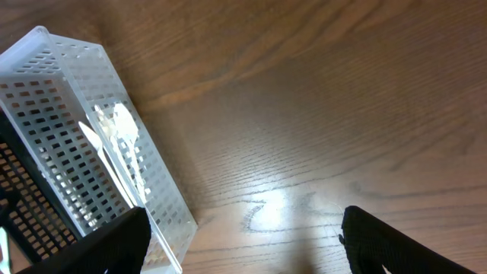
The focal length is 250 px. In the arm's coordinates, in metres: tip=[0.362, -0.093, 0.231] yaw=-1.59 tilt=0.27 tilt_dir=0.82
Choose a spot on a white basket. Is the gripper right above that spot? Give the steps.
White basket: at (63, 90)
Spot straight below the gripper: (279, 118)
Error right in the image ≈ -0.334 m
Error up in the image ≈ 0.031 m
Image right, in the arm's axes = (cos(yaw), sin(yaw)) = (cos(-1.59), sin(-1.59)) = (-0.019, -1.000)
Image up, in the arm's axes = (-sin(yaw), cos(yaw)) = (1.000, -0.019)
Move = error right * image right + error up * image up = -0.334 * (-0.019, -1.000) + 0.031 * (1.000, -0.019) = (0.037, 0.333) m
Target = tip + move = (0.362, -0.093) + (0.037, 0.333) = (0.399, 0.240) m
Length of the move = sqrt(0.037^2 + 0.333^2) = 0.335 m
Lined up (within 0.02 m)? 0.335 >= 0.02, so no
